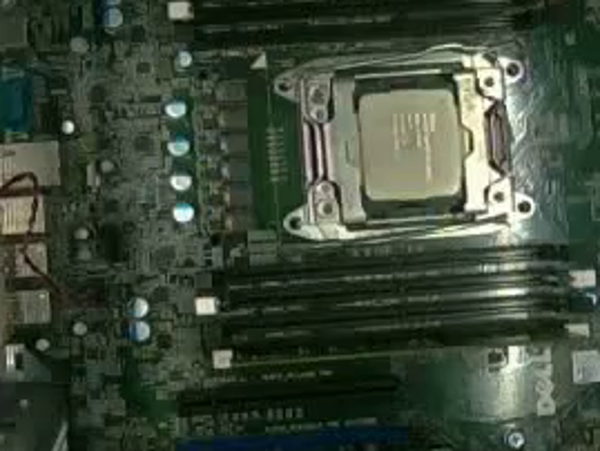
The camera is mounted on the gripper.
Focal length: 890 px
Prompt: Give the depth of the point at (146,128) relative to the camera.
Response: About 35.1 cm

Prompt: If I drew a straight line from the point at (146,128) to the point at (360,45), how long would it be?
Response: About 9.3 cm

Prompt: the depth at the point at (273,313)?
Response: About 35.8 cm

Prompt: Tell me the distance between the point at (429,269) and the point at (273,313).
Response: About 6.6 cm

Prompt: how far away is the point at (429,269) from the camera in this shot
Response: About 36.8 cm

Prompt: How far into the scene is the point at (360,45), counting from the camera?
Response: About 36.4 cm

